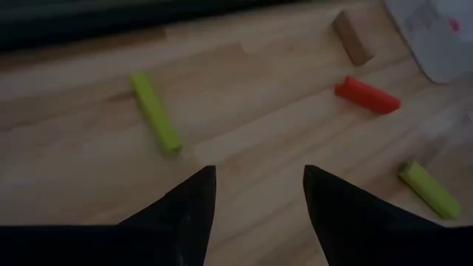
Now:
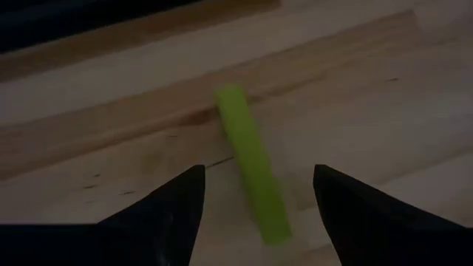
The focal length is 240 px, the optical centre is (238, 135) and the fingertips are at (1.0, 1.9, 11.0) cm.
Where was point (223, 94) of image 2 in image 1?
[136, 81]
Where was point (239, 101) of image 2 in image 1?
[147, 85]
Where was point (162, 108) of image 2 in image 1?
[97, 92]
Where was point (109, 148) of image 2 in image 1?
[57, 117]
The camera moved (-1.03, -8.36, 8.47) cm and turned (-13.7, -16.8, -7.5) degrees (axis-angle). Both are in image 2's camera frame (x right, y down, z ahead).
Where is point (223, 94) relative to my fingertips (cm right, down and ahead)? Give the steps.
Match in image 1: (136, 81)
Lens distortion: small
Corrected for the turn = (136, 81) rotated by (13.7, 16.8, 7.5) degrees = (218, 14)
Parallax in y = 14 - 94 = -80 px
Pixels from centre = 14 - 135 = -121 px
Depth = (focal length * move down - pixels from centre * move ahead) / parallax = (240 * (-8.36) - (-121) * 8.47) / (-80) = (-2006.4 - (-1024.87)) / (-80) = -981.53 / (-80) = 12.3 cm
Right of the camera = (x - centre x) * depth / focal length = (223 - 238) * 12.3 / 240 = -0.8 cm
Down from the camera = (y - centre y) * depth / focal length = (94 - 135) * 12.3 / 240 = -2.1 cm
From the fingertips = (right, down, depth) - fingertips = (-0.8, -2.1, 12.3) - (1.0, 1.9, 11.0) = (-1.8, -4.0, 1.3) cm
If I closed now, would that point be between the fingertips? no
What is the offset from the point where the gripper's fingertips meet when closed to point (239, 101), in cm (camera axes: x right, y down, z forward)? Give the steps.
Match in image 1: (147, 85)
Lens distortion: small
Corrected for the turn = (147, 85) rotated by (13.7, 16.8, 7.5) degrees = (228, 18)
Parallax in y = 18 - 101 = -83 px
Pixels from centre = 18 - 135 = -117 px
Depth = (focal length * move down - pixels from centre * move ahead) / parallax = (240 * (-8.36) - (-117) * 8.47) / (-83) = (-2006.4 - (-990.99)) / (-83) = -1015.41 / (-83) = 12.2 cm
Right of the camera = (x - centre x) * depth / focal length = (239 - 238) * 12.2 / 240 = 0.1 cm
Down from the camera = (y - centre y) * depth / focal length = (101 - 135) * 12.2 / 240 = -1.7 cm
From the fingertips = (right, down, depth) - fingertips = (0.1, -1.7, 12.2) - (1.0, 1.9, 11.0) = (-0.9, -3.6, 1.2) cm
If I closed now, would that point be between the fingertips? no
